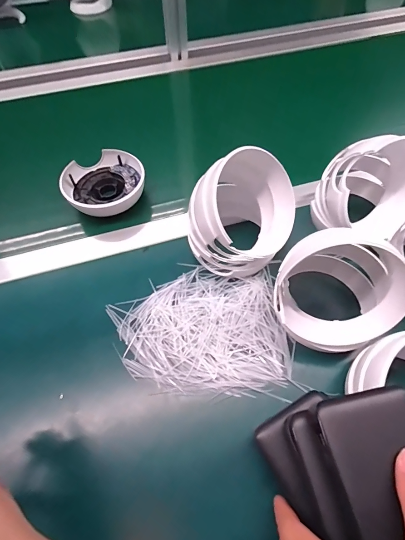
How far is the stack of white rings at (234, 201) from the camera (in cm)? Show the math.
Endpoints: (242, 146), (242, 277)
Physical size ≈ 15.5 cm
Size in the image = 277 − 146 = 131 px
Focal length ≈ 300 px
Depth = focal length × physical size / size in the image = 300 × 15.5 / 131 = 35.5 cm
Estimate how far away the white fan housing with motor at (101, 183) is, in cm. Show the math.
Endpoints: (58, 183), (144, 183)
Physical size ≈ 12.7 cm
Size in the image = 144 − 58 = 86 px
Depth = focal length × physical size / size in the image = 300 × 12.7 / 86 = 44.3 cm
